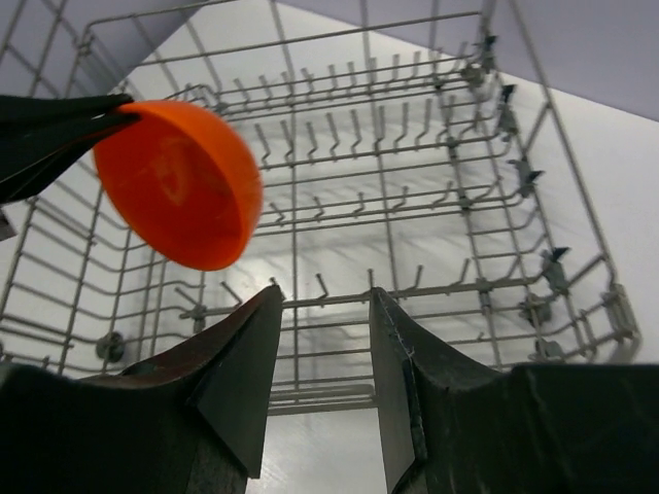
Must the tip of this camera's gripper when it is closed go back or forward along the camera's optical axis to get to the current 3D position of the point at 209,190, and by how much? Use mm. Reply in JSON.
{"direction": "forward", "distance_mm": 138}

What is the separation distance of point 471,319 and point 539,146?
0.827ft

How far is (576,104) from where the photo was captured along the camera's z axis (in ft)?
1.753

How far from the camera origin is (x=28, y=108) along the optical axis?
0.184 metres

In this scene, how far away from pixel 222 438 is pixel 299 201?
444mm

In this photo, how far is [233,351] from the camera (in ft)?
0.284

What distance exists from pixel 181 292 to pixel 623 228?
19.89 inches

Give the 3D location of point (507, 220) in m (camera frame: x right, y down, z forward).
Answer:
(0.193, -0.027, 0.460)

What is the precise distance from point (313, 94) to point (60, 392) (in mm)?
602

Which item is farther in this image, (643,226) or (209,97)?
(209,97)

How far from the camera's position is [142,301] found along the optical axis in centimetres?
47.7

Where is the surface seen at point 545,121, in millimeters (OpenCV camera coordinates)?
(272, -161, 527)

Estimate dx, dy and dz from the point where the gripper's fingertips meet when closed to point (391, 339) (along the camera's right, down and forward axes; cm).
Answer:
(1.8, 0.3, -5.6)

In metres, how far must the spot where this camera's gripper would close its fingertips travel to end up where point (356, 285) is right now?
0.311

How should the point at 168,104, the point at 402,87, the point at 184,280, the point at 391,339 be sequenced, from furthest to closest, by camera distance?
the point at 402,87 > the point at 184,280 > the point at 168,104 > the point at 391,339

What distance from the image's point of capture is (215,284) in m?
0.471

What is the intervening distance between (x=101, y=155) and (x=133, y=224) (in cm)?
5.0

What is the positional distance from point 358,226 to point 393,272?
71mm

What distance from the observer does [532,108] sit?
0.539 meters

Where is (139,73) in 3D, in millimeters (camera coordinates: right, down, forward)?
(-339, -293, 686)

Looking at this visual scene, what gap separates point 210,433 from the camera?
0.070m

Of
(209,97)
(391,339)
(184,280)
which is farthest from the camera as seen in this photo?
(209,97)

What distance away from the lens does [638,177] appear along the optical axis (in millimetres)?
476

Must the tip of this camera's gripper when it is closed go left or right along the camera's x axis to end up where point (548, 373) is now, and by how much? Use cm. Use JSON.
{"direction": "right", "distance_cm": 2.3}

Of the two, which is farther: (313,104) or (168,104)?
(313,104)

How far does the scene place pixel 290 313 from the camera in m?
0.449

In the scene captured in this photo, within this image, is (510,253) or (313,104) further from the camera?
(313,104)
